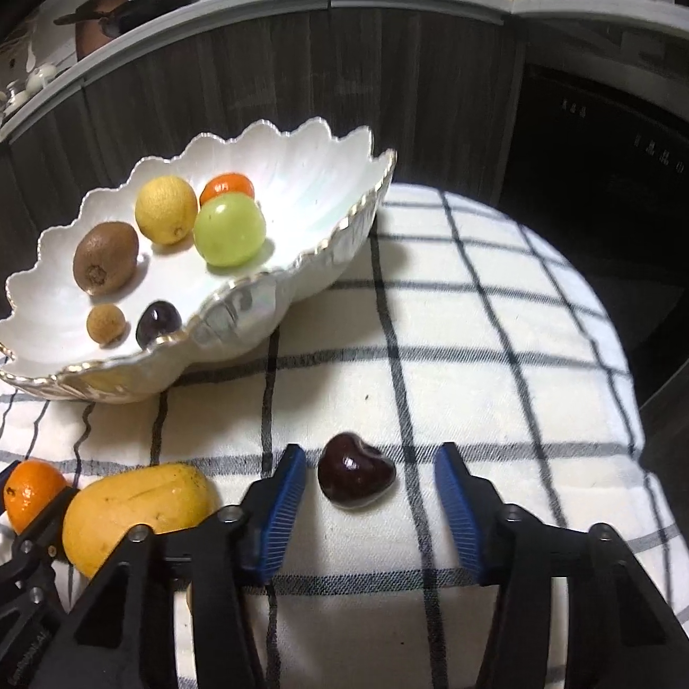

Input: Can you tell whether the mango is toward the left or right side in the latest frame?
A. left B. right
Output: A. left
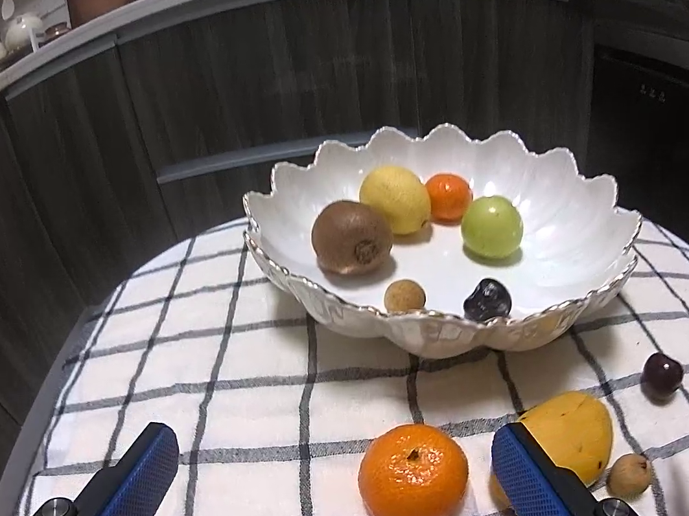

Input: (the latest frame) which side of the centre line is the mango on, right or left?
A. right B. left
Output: A. right
